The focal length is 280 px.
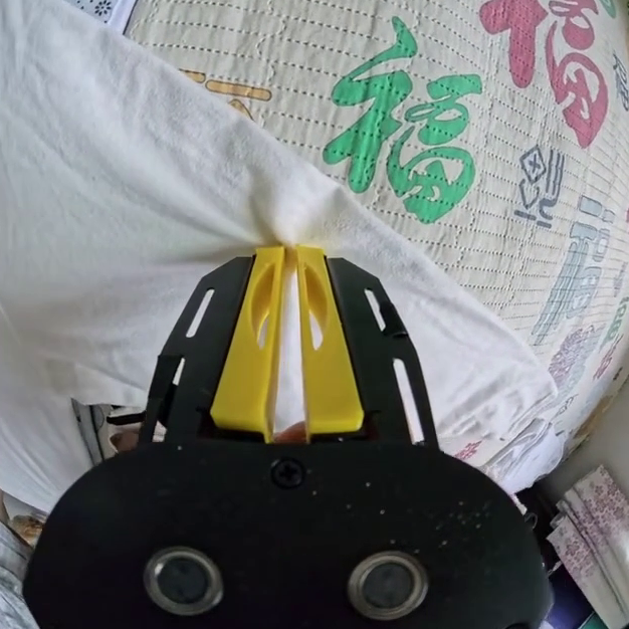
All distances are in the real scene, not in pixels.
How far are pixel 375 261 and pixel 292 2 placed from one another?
0.523 ft

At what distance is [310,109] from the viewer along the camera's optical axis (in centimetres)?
12.1

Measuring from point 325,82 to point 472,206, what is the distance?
0.412ft

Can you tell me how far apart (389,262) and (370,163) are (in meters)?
0.061

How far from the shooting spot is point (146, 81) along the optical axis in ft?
0.316

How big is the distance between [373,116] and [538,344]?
29.4 centimetres

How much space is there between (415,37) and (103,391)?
31.9cm

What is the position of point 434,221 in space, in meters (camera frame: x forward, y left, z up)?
(0.166, -0.078, 0.057)

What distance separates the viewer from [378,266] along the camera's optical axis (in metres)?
0.170

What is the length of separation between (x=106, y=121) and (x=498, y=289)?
298 millimetres

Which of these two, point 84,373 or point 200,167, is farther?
point 84,373

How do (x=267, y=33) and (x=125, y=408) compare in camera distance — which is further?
(x=125, y=408)

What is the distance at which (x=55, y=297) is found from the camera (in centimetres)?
14.1

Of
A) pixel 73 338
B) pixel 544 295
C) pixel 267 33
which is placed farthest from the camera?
pixel 544 295

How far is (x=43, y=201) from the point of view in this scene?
11.1cm

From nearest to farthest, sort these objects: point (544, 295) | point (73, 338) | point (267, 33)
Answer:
point (267, 33) < point (73, 338) < point (544, 295)

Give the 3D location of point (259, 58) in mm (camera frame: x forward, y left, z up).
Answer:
(104, 27, 130)

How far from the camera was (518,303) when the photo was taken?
0.726 ft

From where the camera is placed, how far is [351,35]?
0.102 meters

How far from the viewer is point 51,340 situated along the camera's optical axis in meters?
0.152

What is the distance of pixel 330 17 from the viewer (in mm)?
95

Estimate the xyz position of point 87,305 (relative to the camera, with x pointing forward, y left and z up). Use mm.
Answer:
(150, 148, -1)
